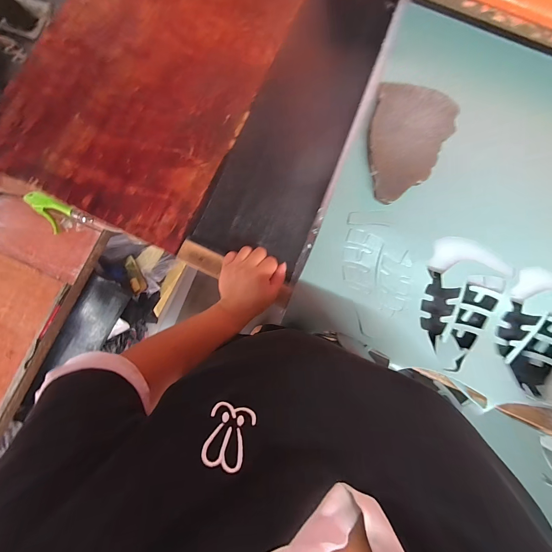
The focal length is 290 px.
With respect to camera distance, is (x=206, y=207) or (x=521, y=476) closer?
(x=206, y=207)

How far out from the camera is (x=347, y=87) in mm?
496

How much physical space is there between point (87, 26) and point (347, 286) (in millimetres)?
671

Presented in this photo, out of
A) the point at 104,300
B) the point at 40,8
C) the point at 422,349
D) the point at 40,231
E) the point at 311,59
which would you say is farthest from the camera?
the point at 40,8

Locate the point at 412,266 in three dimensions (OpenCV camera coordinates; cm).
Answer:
(20.6, -1.6, 45.5)

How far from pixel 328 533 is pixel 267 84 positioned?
0.583 meters

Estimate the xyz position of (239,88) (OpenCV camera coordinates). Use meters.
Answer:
(-0.066, -0.338, 0.485)

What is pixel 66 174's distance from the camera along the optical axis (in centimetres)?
44.4

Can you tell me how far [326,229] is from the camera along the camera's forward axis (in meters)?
0.444

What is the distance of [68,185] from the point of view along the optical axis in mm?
443

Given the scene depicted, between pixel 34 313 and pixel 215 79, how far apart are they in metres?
0.661

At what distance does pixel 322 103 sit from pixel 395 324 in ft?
1.271

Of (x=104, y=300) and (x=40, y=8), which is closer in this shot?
(x=104, y=300)

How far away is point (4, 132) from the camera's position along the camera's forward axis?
43.5 cm

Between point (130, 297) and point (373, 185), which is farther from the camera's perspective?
point (130, 297)

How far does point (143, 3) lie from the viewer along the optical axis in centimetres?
48.8

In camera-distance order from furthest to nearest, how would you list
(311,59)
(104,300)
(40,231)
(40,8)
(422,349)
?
(40,8)
(104,300)
(40,231)
(311,59)
(422,349)

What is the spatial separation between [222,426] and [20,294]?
743 millimetres

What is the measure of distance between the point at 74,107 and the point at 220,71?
267 mm

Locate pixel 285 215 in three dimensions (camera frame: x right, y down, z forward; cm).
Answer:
(1.4, -10.2, 46.8)

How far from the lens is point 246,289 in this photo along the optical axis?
39.8cm

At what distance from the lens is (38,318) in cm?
64.6

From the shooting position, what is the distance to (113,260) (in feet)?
3.591
